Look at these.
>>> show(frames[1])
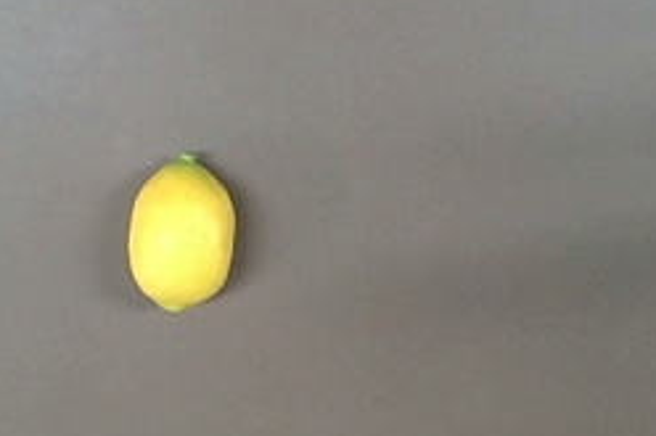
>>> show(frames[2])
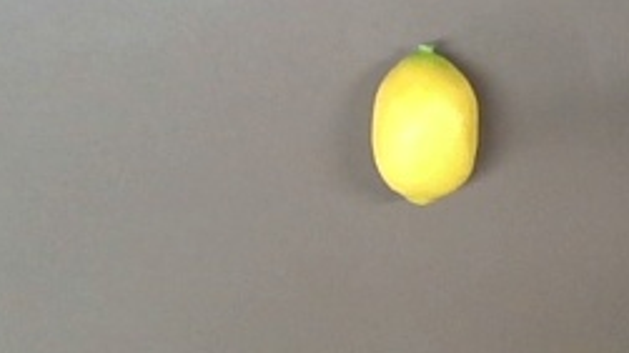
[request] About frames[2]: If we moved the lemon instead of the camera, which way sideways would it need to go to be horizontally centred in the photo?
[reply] Left
